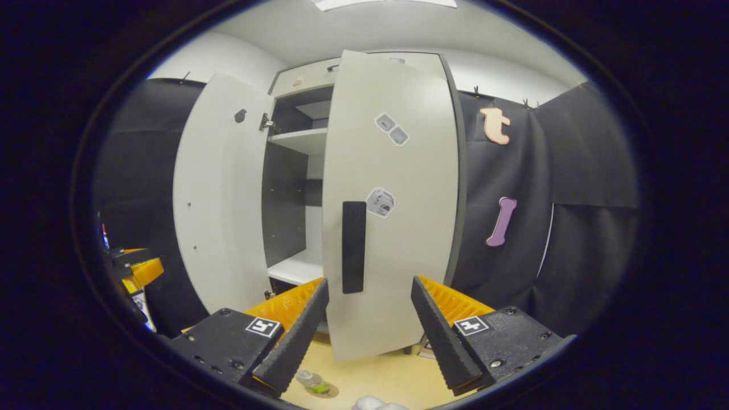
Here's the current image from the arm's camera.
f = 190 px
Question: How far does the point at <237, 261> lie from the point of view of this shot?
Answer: The point at <237, 261> sits about 13.7 in away.

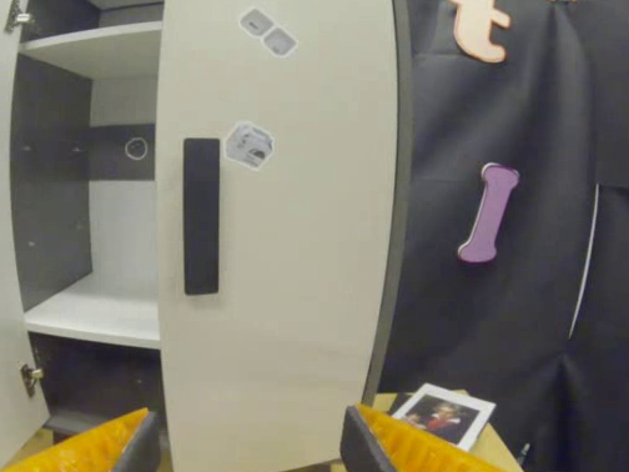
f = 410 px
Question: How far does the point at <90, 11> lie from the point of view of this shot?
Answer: The point at <90, 11> sits about 21.3 in away.

